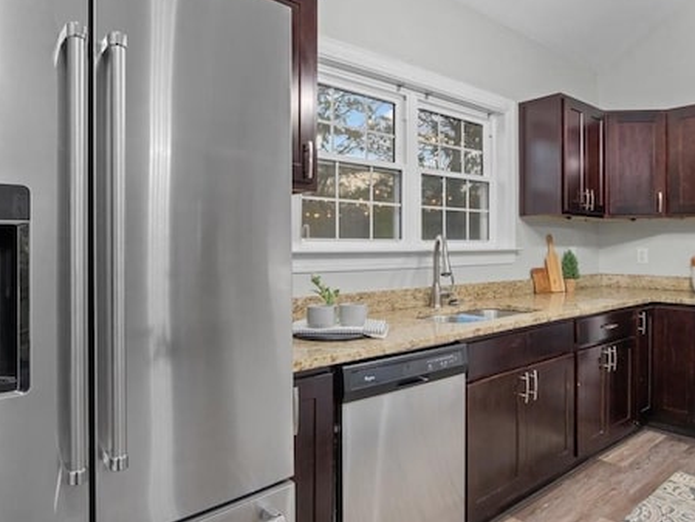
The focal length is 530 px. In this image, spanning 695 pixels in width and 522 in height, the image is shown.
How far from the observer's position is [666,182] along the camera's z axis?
3667mm

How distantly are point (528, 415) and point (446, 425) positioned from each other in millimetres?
660

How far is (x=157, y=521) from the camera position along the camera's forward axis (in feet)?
3.80

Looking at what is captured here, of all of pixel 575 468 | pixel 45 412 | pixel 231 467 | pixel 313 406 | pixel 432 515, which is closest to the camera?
pixel 45 412

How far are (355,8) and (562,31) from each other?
1924 mm

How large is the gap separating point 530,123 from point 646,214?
1.11m

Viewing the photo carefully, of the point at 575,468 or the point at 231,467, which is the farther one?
the point at 575,468

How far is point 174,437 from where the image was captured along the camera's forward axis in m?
1.16

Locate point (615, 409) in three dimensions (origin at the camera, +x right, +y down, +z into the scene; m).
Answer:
(1.64, 0.91, 3.13)

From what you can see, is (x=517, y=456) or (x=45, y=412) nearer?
(x=45, y=412)

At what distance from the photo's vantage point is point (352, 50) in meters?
2.58

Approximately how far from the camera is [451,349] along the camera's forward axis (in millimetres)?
2037

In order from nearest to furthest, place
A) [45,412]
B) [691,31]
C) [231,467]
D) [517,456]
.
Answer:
[45,412] < [231,467] < [517,456] < [691,31]

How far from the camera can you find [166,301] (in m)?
1.14

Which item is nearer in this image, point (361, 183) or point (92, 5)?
point (92, 5)

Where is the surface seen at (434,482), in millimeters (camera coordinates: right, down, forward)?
(327, 830, 1961)

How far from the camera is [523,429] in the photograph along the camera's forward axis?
243cm

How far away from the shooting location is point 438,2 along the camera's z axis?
3.07 meters

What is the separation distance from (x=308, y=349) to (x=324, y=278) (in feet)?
2.78

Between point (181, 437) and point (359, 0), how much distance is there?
90.4 inches

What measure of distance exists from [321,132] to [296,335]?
1.13 meters

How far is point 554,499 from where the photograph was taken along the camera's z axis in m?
2.57

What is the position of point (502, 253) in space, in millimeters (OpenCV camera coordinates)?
(1061, -53, 3538)
